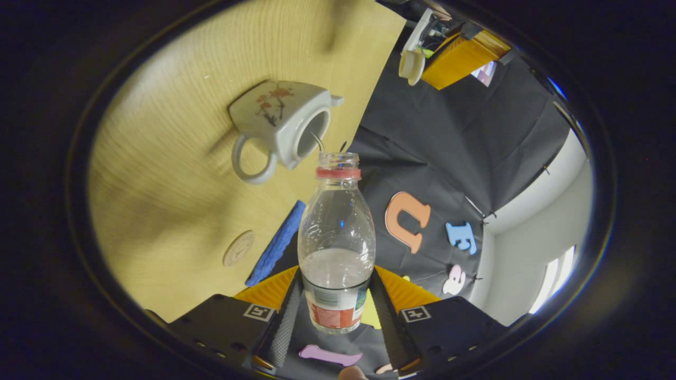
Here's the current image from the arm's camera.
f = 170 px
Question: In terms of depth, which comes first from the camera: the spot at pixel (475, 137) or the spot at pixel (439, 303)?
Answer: The spot at pixel (439, 303).

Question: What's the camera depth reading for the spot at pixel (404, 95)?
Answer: 783 mm.

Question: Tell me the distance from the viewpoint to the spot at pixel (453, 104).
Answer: 808 mm.

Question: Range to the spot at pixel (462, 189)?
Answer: 1233 mm.

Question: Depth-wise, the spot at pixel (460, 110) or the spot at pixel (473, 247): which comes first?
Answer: The spot at pixel (460, 110).

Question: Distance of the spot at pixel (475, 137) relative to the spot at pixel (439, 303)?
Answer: 1325 mm.

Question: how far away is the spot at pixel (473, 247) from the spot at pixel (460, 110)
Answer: 1280 mm.

